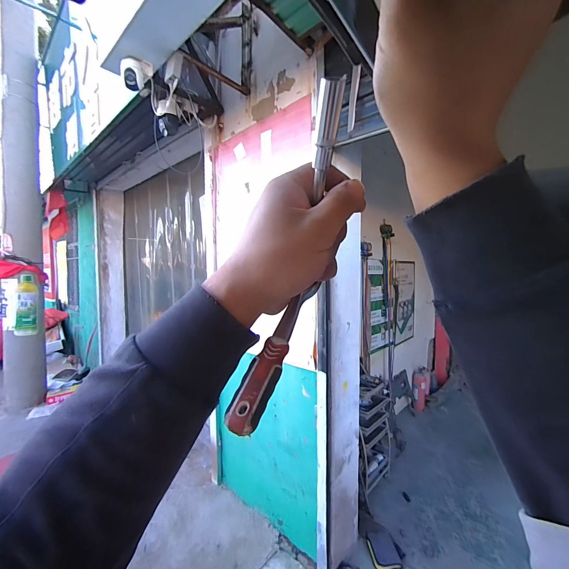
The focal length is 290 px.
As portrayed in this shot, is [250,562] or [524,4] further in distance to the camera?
[250,562]

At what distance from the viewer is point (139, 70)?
144.0 cm

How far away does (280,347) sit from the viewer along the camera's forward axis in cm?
21.5

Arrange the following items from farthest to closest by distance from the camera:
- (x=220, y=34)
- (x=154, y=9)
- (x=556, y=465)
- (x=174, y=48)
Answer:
(x=220, y=34) > (x=174, y=48) > (x=154, y=9) > (x=556, y=465)

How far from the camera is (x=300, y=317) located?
155.1cm

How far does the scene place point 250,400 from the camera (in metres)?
0.182

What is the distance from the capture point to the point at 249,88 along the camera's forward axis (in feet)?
5.921

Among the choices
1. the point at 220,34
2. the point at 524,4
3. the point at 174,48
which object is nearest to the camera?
the point at 524,4

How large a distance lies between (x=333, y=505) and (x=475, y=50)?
1847 mm

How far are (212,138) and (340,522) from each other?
244.1cm

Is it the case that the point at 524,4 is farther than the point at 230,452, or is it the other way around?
the point at 230,452

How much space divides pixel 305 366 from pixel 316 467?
52.5cm

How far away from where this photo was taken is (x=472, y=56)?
0.441 feet

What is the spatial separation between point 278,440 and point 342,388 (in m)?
0.568

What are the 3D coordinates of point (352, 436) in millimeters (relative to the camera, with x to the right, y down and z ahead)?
(377, 837, 1618)

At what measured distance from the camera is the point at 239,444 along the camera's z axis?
2.088 m

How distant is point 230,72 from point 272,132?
1.964 ft

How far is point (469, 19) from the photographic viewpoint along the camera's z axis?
0.414 feet

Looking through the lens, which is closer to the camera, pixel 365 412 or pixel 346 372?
pixel 346 372

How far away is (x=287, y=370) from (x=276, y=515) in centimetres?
97.0

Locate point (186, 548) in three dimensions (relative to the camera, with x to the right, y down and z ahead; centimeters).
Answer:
(-57.2, 153.7, 171.0)

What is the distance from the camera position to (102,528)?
168 mm

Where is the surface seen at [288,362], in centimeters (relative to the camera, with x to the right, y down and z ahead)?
(2.4, 43.0, 160.9)
